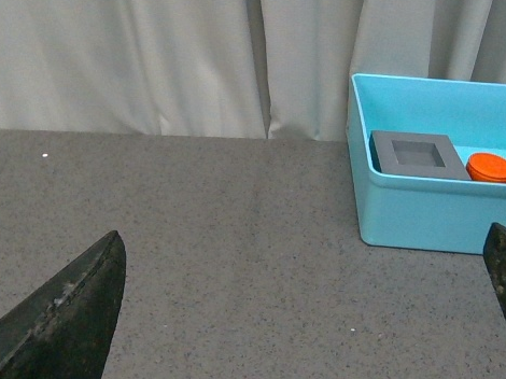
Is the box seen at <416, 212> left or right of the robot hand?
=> right
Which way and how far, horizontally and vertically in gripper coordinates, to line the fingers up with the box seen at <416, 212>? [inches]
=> right by 5.9 inches, down by 7.6 inches
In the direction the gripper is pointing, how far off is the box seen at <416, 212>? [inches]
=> approximately 10.6 inches
